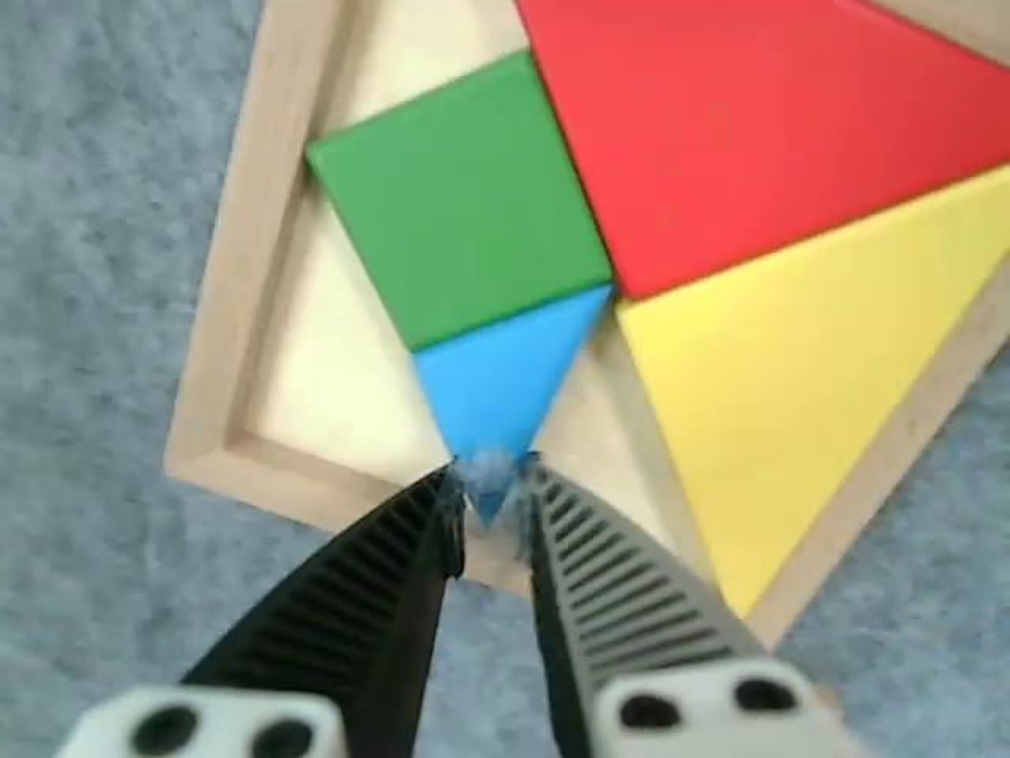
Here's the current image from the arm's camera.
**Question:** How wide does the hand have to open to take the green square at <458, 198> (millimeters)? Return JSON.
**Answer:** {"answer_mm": 34}

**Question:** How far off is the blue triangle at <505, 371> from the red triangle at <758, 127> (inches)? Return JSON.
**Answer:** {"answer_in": 2.0}

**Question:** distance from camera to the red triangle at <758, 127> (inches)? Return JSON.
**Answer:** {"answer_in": 3.9}

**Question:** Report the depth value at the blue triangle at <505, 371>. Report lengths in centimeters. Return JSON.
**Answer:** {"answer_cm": 11.4}

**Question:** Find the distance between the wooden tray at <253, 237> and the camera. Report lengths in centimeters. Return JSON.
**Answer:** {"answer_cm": 11.3}

